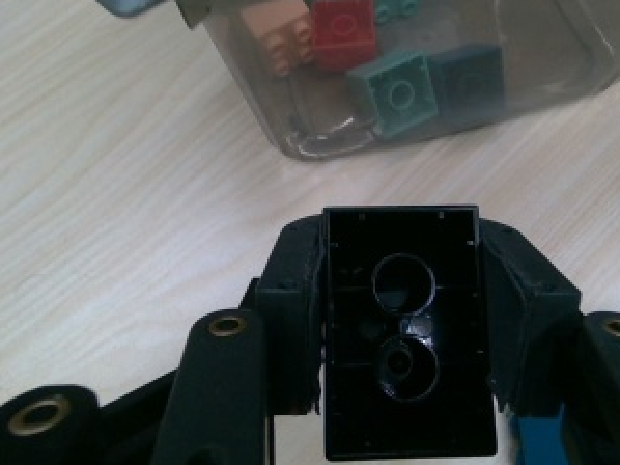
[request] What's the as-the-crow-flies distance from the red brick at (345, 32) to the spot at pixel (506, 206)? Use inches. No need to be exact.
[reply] 5 in.
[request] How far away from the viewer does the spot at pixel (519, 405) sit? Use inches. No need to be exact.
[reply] 3 in.
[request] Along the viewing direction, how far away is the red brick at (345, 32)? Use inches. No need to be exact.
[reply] 6 in.
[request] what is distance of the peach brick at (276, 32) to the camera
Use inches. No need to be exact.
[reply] 6 in.
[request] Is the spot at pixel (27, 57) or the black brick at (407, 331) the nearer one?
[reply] The black brick at (407, 331).
